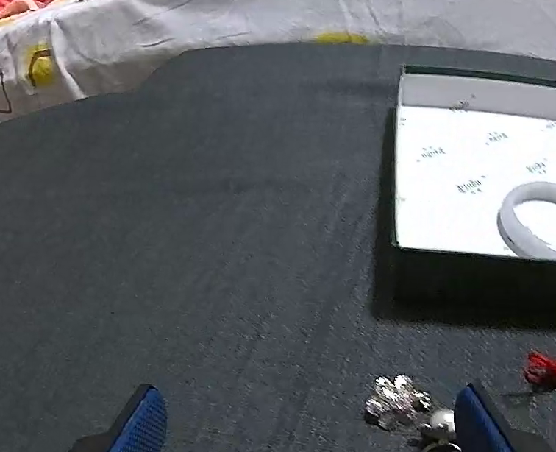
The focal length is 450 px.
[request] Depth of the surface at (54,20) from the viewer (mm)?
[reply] approximately 703 millimetres
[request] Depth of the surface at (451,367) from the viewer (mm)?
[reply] approximately 173 millimetres
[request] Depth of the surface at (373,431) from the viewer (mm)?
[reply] approximately 157 millimetres
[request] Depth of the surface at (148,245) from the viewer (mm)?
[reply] approximately 257 millimetres
